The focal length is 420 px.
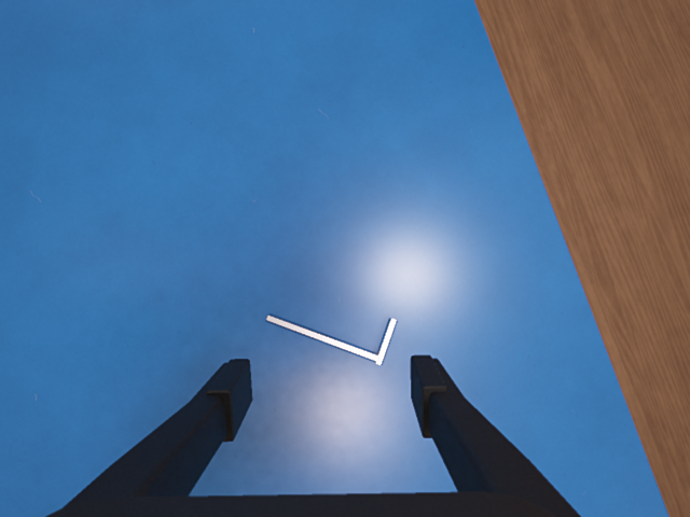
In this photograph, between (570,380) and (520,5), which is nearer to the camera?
(570,380)

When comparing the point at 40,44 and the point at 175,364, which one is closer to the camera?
the point at 175,364

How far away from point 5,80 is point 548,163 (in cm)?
129.0

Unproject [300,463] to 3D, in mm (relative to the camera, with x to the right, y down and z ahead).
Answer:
(-31, 142, 289)

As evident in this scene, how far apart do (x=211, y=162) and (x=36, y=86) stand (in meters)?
0.144

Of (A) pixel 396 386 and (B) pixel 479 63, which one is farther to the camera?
(B) pixel 479 63

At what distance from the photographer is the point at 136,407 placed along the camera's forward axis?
0.289 meters

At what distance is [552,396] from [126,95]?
384 millimetres

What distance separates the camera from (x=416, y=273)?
1.006 ft

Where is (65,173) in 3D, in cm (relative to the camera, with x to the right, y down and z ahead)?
(-20.4, -6.2, 30.6)

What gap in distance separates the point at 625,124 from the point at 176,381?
4.845ft

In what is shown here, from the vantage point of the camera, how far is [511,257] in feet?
1.019

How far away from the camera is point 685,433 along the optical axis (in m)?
1.180

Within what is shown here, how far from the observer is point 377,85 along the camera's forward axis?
32.2 cm

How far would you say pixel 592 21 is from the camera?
1.317 meters

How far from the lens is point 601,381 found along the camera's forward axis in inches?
11.91

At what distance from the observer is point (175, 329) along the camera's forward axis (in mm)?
296
